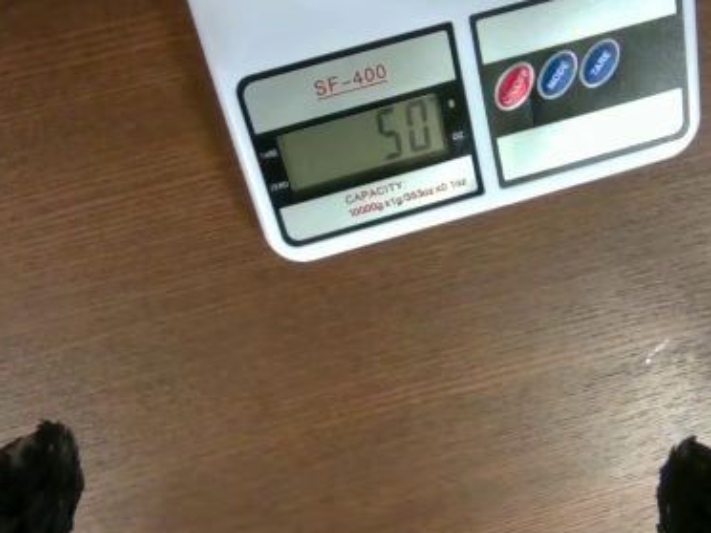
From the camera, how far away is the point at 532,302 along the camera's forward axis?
0.759ft

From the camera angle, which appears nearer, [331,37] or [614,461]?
[331,37]

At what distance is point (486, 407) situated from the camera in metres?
0.24

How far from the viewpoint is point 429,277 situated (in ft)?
0.74

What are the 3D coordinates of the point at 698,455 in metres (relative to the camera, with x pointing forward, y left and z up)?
(0.087, -0.049, -0.027)

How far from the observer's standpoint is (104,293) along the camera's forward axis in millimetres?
221

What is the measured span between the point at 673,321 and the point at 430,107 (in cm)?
13.1

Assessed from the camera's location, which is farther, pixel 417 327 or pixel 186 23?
pixel 417 327

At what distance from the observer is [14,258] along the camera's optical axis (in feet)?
0.71

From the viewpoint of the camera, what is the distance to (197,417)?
0.768 feet

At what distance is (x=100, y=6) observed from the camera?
198 mm

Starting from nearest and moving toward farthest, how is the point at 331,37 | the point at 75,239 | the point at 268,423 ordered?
1. the point at 331,37
2. the point at 75,239
3. the point at 268,423

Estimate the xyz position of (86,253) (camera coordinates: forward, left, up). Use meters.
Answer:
(0.217, 0.092, 0.005)

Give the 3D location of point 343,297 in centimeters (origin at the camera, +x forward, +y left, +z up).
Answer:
(22.6, 0.4, -1.1)

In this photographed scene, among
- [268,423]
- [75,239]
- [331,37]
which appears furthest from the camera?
[268,423]

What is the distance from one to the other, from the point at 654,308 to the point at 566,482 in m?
0.08

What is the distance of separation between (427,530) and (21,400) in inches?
6.38

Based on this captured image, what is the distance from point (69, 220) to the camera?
214 mm

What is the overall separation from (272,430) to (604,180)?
0.507 feet

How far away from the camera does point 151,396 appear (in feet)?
0.76

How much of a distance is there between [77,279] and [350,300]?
0.10 meters

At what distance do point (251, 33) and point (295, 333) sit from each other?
10.4 cm
